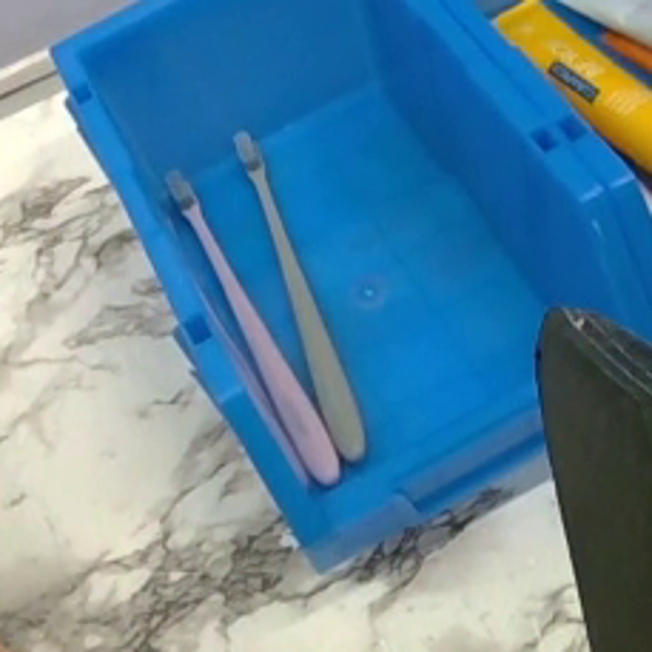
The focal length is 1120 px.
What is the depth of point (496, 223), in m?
0.499
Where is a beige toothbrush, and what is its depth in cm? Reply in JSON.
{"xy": [337, 402], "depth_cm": 47.3}
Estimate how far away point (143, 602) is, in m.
0.454
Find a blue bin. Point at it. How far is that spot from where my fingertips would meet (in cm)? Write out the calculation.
Where the fingertips would meet: at (226, 336), depth ≈ 14.9 cm
Blue bin: at (445, 209), depth ≈ 52.5 cm
Ahead = object depth - fingertip depth = 52.5 - 14.9 = 37.6 cm
Right of the fingertips ≈ 8.5 cm
Down from the fingertips ≈ -1.3 cm
Total distance = √(ahead² + right² + down²) = √(37.6² + 8.5² + (-1.3)²) = 38.6 cm
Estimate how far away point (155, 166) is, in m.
0.553
